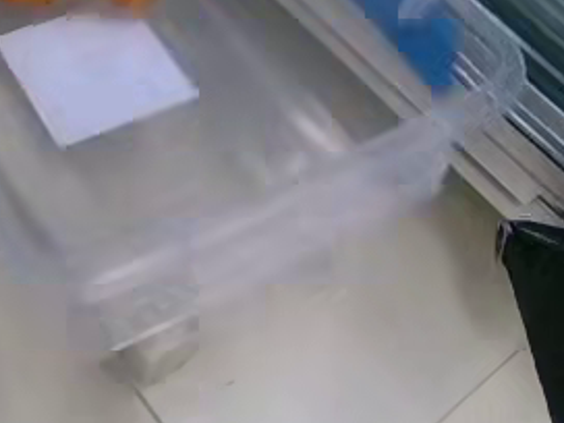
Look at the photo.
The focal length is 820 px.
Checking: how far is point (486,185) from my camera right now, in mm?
268 millimetres
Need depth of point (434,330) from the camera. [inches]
10.2 inches
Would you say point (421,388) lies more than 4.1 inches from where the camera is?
yes
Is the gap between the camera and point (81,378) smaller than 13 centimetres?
no
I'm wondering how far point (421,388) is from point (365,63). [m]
0.109 metres
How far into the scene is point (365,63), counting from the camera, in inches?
11.1 inches
